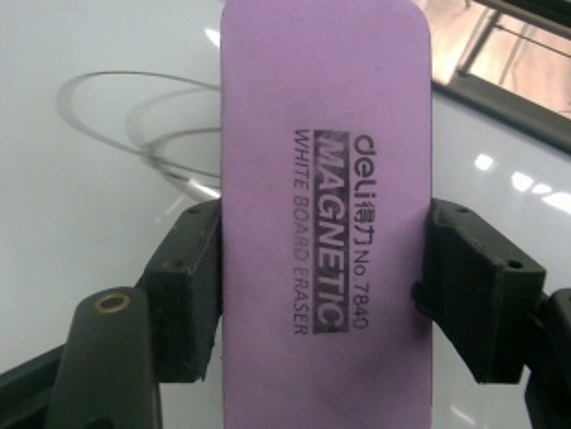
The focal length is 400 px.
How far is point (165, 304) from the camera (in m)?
0.073
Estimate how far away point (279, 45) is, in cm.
9.3
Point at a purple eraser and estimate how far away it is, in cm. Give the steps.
Position in the image: (328, 167)
Edge pixels: (222, 208), (427, 208)
Apparent size = 427 - 222 = 205 px
Physical size ≈ 4.9 cm
Distance = focal length · physical size / apparent size = 400 · 4.9 / 205 = 9.6 cm
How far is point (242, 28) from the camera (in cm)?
9.2
